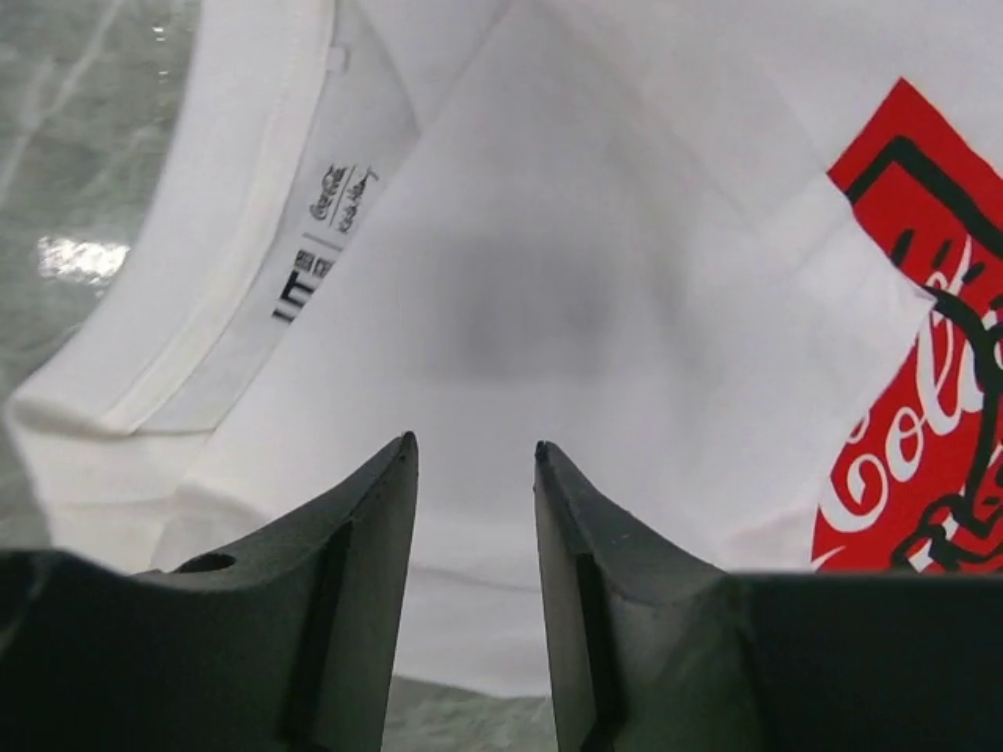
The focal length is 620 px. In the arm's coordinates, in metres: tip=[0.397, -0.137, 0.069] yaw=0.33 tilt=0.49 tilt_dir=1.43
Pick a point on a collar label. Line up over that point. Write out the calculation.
Collar label: at (323, 243)
Going straight down, the gripper lands at: (444, 365)
Error right in the picture ≈ -0.033 m
Error up in the picture ≈ 0.041 m
Picture right, in the arm's axes = (cos(yaw), sin(yaw)) = (cos(0.33), sin(0.33)) = (0.946, 0.324)
Picture up, in the arm's axes = (-sin(yaw), cos(yaw)) = (-0.324, 0.946)
Move = error right × picture right + error up × picture up = -0.033 × (0.946, 0.324) + 0.041 × (-0.324, 0.946) = (-0.045, 0.028) m
Target = tip + move = (0.397, -0.137) + (-0.045, 0.028) = (0.352, -0.109) m
Length of the move = √((-0.045)² + 0.028²) = 0.053 m
Lined up already (within 0.02 m)? 0.053 ≥ 0.02, so no
